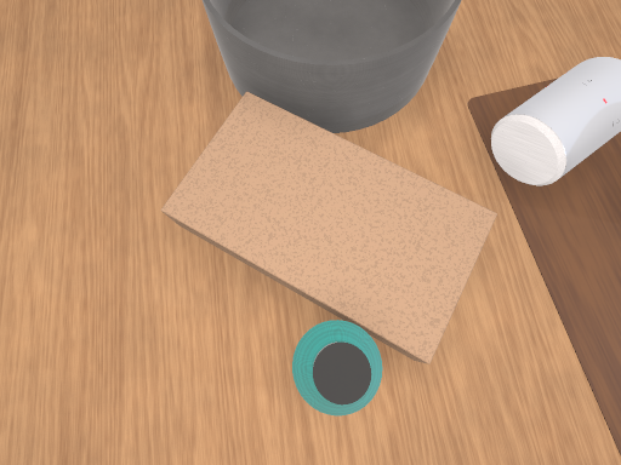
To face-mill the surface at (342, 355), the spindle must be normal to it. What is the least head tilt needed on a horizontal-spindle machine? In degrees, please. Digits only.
90
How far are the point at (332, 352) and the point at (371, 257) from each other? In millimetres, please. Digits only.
122
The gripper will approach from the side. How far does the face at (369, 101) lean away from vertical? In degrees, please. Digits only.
1
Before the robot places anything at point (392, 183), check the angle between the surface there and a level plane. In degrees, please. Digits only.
0
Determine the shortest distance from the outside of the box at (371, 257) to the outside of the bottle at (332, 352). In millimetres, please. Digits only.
6
